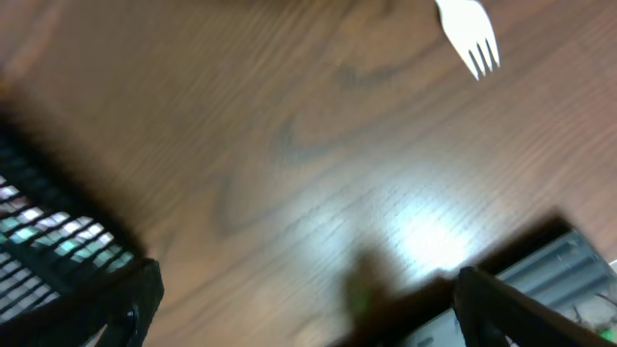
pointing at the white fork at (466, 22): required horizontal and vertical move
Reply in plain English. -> 4.2 in to the right and 3.0 in up, then it's aligned.
